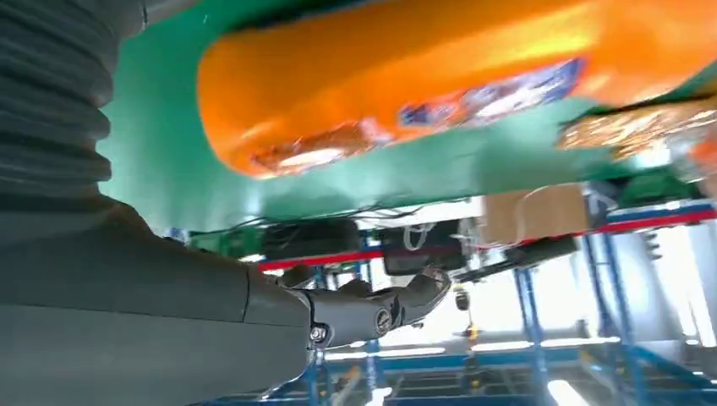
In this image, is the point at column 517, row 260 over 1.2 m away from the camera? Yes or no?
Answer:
no
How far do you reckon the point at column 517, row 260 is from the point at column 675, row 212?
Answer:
1.89 m
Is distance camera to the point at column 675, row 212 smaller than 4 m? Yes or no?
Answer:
yes
